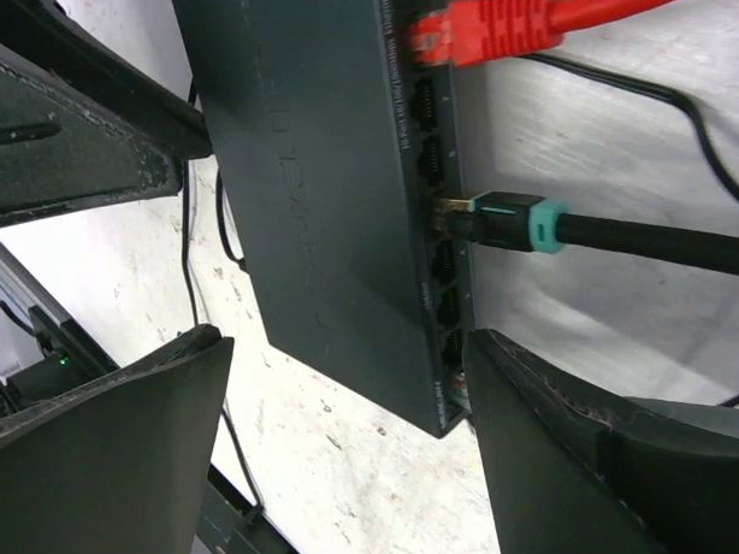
Q1. Would moving the gripper right in the camera's view bring it closer to the teal collar at [547, 227]?
A1. yes

Q2. If the photo were a map with north at the top, would the teal collar at [547, 227] be north of the red plug at [474, 30]?
A2. no

Q3. In a top-bottom mirrored copy of this photo, which side shows the teal collar at [547, 227], left or right?
A3. right

